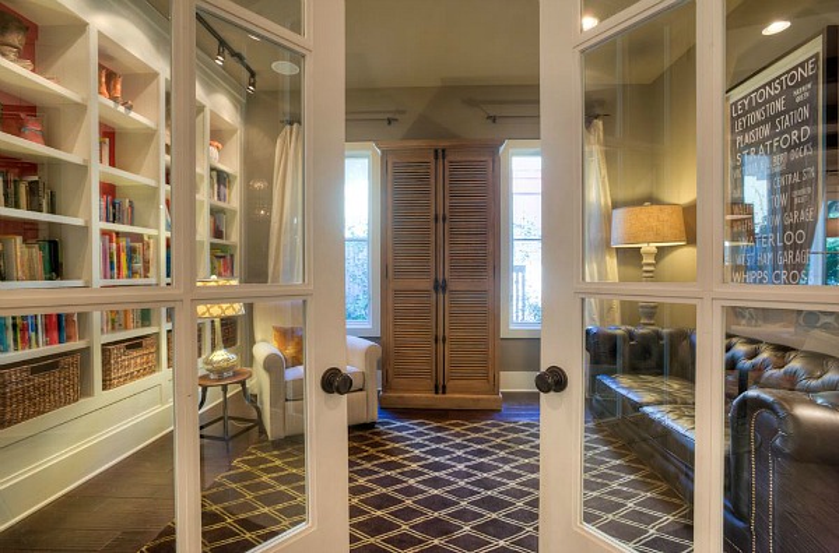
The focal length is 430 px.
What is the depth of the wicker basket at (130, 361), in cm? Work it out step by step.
Edges: (101, 361), (158, 361)
Physical size ≈ 12.7 cm
Size in the image = 158 - 101 = 57 px
Depth = focal length · physical size / size in the image = 430 · 12.7 / 57 = 95.8 cm
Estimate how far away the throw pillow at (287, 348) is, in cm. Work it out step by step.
Edges: (288, 326), (288, 367)
Physical size ≈ 9.4 cm
Size in the image = 367 - 326 = 41 px
Depth = focal length · physical size / size in the image = 430 · 9.4 / 41 = 98.6 cm
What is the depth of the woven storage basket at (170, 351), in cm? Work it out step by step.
Edges: (170, 329), (170, 368)
Physical size ≈ 7.1 cm
Size in the image = 368 - 329 = 39 px
Depth = focal length · physical size / size in the image = 430 · 7.1 / 39 = 78.3 cm
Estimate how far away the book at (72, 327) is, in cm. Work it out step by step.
Edges: (71, 313), (72, 342)
Physical size ≈ 6.0 cm
Size in the image = √((72 - 71)² + (342 - 313)²) = 29 px
Depth = focal length · physical size / size in the image = 430 · 6.0 / 29 = 89.0 cm
